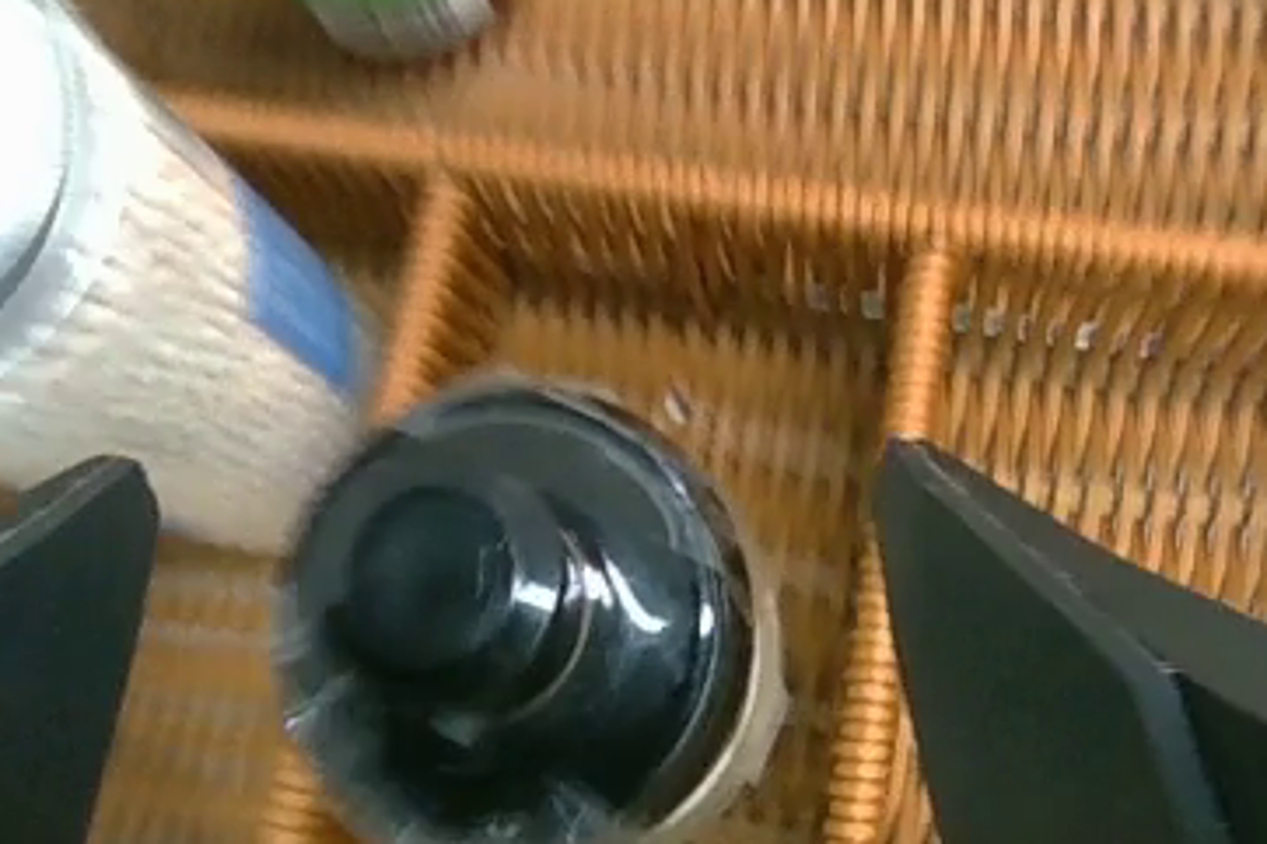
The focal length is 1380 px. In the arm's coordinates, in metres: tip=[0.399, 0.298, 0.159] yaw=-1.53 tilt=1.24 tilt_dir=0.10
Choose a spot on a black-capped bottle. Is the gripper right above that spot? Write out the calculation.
Black-capped bottle: at (523, 625)
Where the gripper would land: (516, 489)
Error right in the picture ~ 0.001 m
Error up in the picture ~ -0.015 m
Picture right, in the arm's axes = (cos(yaw), sin(yaw)) = (cos(-1.53), sin(-1.53)) = (0.041, -0.999)
Picture up, in the arm's axes = (-sin(yaw), cos(yaw)) = (0.999, 0.041)
Move = error right * picture right + error up * picture up = 0.001 * (0.041, -0.999) + (-0.015) * (0.999, 0.041) = (-0.015, -0.002) m
Target = tip + move = (0.399, 0.298) + (-0.015, -0.002) = (0.384, 0.296) m
Length of the move = sqrt((-0.015)**2 + (-0.002)**2) = 0.015 m
Lined up (within 0.02 m)? 0.015 < 0.02, so yes
